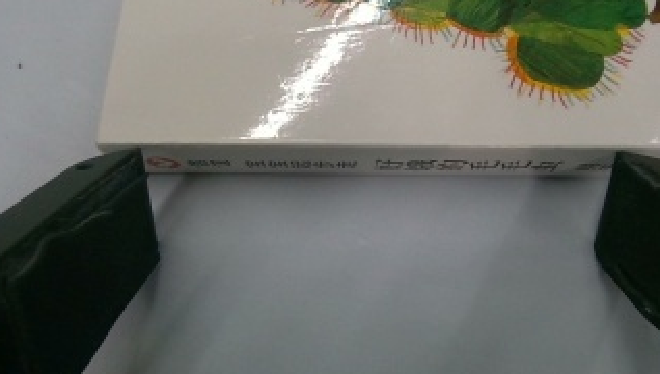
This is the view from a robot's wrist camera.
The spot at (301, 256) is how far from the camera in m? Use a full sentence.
Looking through the camera, the spot at (301, 256) is about 0.10m away.
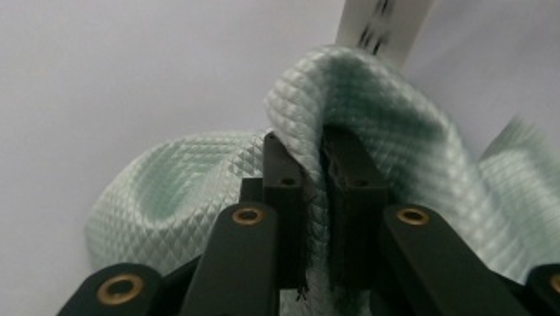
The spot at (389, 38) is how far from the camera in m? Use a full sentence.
Looking through the camera, the spot at (389, 38) is about 0.11m away.
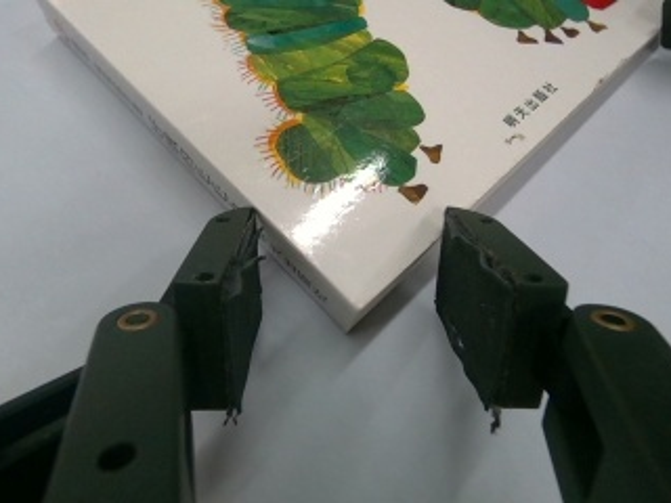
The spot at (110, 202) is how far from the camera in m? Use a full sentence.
Looking through the camera, the spot at (110, 202) is about 0.12m away.
